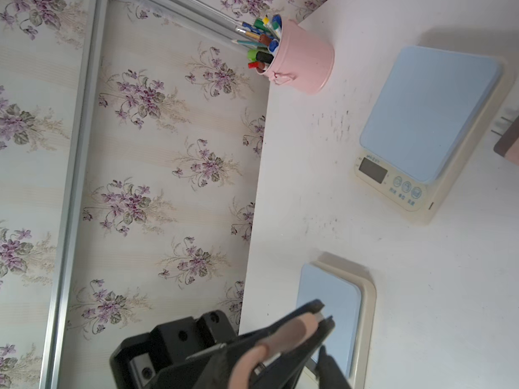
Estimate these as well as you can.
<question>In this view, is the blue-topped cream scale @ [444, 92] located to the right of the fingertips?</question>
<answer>yes</answer>
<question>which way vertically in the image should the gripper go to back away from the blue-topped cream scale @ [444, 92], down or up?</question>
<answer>down</answer>
